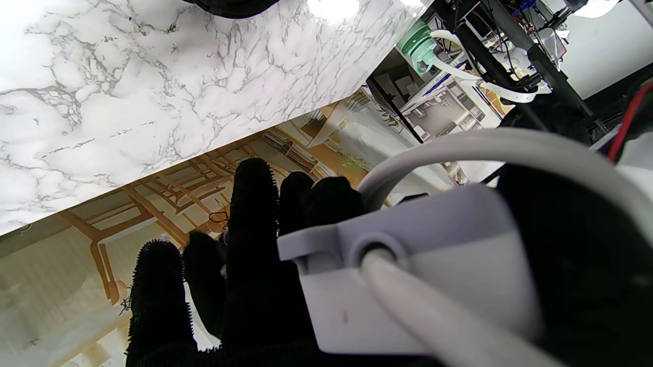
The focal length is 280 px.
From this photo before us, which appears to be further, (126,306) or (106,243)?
(106,243)

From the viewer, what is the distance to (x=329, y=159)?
1.108 m

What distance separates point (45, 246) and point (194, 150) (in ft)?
1.282

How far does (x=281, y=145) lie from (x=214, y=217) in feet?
1.386

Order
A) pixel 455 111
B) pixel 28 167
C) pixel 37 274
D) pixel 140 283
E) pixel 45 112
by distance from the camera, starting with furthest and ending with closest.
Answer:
pixel 455 111 → pixel 37 274 → pixel 28 167 → pixel 45 112 → pixel 140 283

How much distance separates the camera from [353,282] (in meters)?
0.063

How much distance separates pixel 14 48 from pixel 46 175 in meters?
0.176

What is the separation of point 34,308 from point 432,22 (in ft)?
3.633

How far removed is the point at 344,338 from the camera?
65mm

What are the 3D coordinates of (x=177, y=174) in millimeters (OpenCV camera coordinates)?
(-407, -36, 800)

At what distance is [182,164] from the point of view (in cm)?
83.3

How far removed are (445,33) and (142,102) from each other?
87.0 cm

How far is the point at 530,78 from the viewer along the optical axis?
2.406ft

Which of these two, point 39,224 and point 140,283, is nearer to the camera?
point 140,283

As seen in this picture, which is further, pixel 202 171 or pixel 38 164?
pixel 202 171

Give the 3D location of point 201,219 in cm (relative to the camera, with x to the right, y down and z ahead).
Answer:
(-30.5, 8.7, 72.2)

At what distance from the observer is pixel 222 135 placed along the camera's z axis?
1.729 feet

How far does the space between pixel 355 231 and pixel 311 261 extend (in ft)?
0.044

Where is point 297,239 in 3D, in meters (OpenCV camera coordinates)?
(-0.005, 0.013, 0.066)

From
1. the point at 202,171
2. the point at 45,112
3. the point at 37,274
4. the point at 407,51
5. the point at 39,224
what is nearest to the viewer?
the point at 45,112

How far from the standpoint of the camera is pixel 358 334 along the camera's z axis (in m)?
0.063

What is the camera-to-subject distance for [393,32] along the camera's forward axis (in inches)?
25.86

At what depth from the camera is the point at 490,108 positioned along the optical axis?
3116 mm
